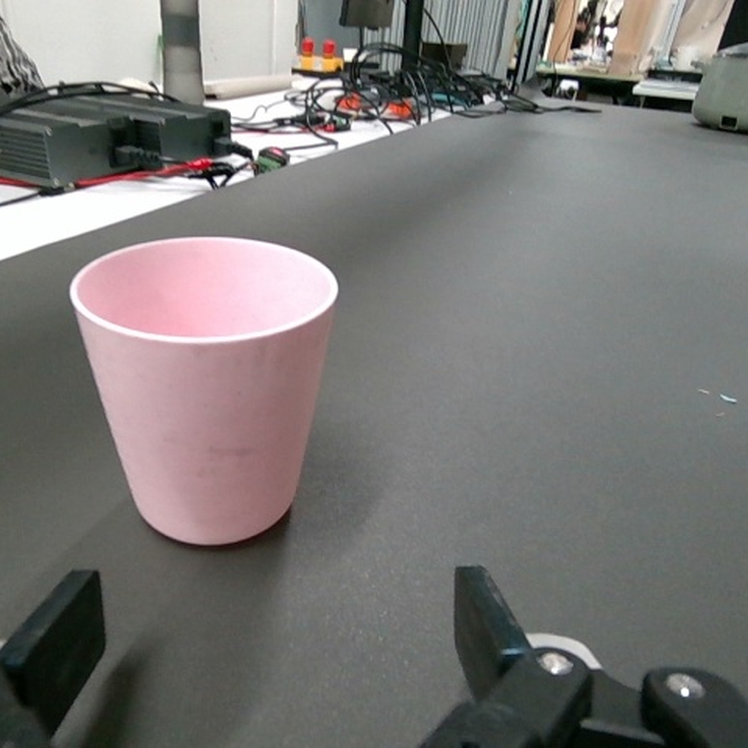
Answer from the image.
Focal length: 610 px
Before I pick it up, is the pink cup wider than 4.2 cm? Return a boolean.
true

